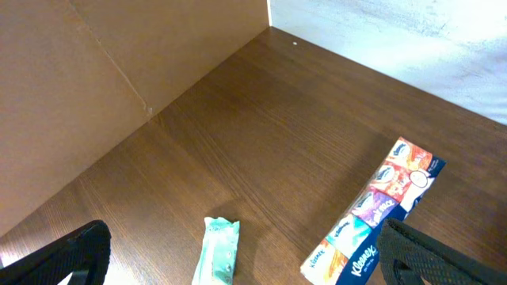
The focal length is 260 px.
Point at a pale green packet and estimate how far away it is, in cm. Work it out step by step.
Location: (215, 249)
Edge pixels: (202, 250), (236, 255)
Span in pixels = sqrt((236 - 202)**2 + (255 - 250)**2) = 34 px
Physical span ~ 5.3 cm
Distance = focal length * physical span / span in pixels = 260 * 5.3 / 34 = 40.5 cm
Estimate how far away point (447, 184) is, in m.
0.424
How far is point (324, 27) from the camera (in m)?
0.611
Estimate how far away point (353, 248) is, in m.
0.341
